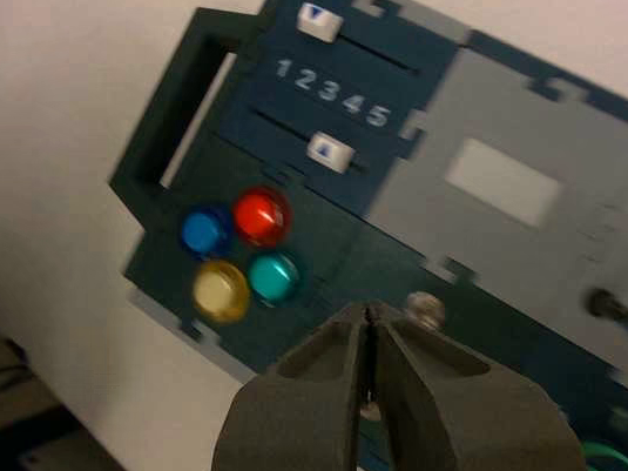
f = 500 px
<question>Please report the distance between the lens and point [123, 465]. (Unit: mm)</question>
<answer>390</answer>
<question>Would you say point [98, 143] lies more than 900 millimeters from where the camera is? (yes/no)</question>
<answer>No.</answer>
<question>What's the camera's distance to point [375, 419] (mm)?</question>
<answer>247</answer>
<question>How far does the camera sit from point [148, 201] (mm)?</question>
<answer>290</answer>
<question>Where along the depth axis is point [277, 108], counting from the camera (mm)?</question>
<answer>268</answer>
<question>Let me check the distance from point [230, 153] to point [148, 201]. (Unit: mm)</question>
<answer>57</answer>
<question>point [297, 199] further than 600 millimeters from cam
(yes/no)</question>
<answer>No.</answer>
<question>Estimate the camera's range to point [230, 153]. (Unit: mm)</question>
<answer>276</answer>
